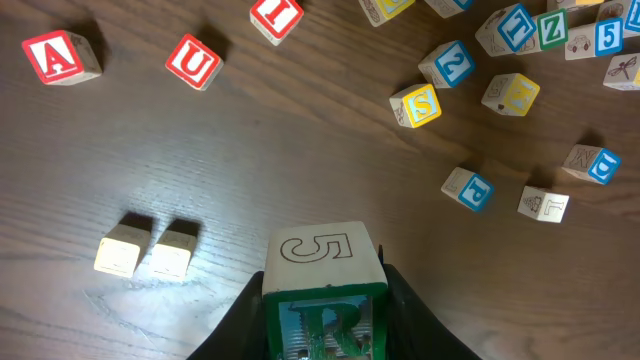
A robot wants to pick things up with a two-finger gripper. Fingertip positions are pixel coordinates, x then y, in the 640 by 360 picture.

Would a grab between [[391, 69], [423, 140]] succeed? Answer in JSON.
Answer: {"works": true}

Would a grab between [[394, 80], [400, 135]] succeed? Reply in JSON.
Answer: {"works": true}

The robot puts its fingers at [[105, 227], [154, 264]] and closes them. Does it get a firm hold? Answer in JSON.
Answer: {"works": false, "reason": "blocked"}

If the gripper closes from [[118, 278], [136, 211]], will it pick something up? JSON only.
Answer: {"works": true}

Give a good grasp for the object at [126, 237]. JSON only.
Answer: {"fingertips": [[113, 276], [142, 215]]}

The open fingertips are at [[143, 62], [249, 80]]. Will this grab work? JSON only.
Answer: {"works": true}

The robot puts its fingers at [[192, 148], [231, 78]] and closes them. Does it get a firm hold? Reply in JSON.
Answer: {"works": false, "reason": "slips"}

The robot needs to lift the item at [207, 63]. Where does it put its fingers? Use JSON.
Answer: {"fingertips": [[169, 42], [225, 86]]}

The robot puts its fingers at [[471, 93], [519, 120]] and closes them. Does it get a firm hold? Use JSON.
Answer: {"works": true}

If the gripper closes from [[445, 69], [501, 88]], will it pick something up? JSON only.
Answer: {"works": false, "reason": "finger_hits_object"}

